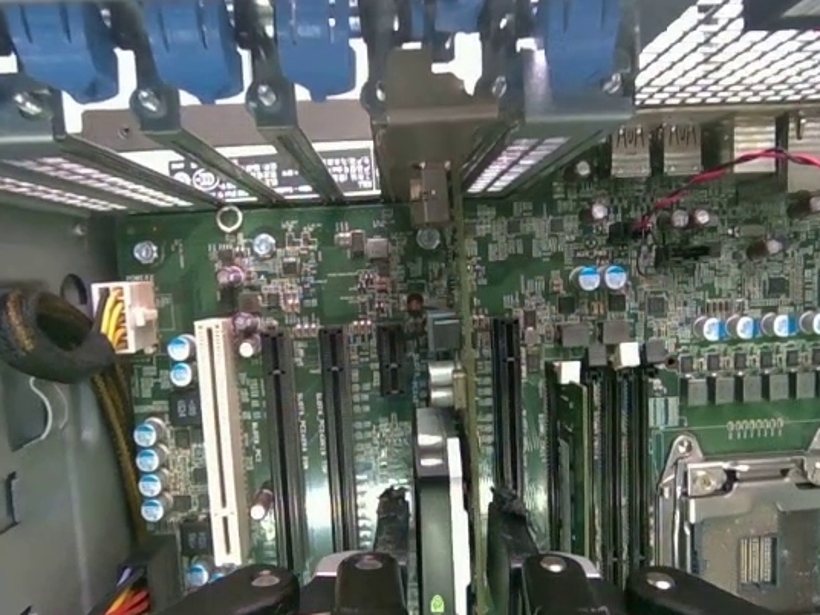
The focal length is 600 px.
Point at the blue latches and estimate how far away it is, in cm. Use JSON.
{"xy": [185, 35], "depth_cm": 9.0}
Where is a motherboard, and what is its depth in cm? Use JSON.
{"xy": [317, 279], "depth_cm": 21.7}
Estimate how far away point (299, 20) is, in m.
0.090
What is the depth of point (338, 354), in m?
0.218
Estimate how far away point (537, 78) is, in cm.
10.6
